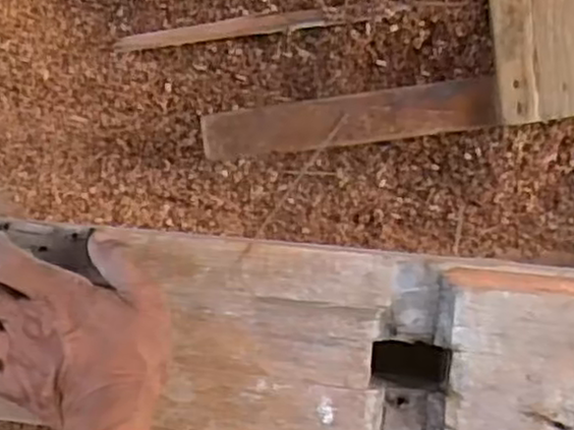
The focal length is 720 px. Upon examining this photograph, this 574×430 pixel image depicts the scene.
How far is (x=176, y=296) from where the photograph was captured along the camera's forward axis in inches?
18.92

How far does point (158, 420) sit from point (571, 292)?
27.8 cm

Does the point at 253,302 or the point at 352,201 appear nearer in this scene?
the point at 253,302

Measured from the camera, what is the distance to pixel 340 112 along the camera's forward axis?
0.478 m

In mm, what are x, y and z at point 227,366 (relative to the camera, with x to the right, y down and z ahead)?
(-39, 99, 473)

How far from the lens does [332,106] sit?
1.568 feet

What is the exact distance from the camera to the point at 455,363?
0.467m

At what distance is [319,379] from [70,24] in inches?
12.36

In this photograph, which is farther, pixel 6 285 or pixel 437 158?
pixel 437 158

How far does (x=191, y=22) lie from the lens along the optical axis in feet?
1.662

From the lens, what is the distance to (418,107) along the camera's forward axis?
47.2cm

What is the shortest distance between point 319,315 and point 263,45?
0.188 m

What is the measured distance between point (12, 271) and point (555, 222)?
1.239ft

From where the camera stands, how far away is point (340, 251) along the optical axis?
1.569 feet

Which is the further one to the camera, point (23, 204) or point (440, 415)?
point (23, 204)

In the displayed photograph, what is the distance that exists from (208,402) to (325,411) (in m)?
0.076

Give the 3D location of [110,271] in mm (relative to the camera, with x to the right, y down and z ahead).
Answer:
(-113, 37, 460)

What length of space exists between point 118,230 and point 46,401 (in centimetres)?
11.9

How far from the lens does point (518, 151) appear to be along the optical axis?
49.5 centimetres

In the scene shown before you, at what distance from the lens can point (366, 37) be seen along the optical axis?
0.475 meters

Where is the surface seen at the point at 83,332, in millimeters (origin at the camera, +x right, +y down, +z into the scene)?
(-125, 73, 441)
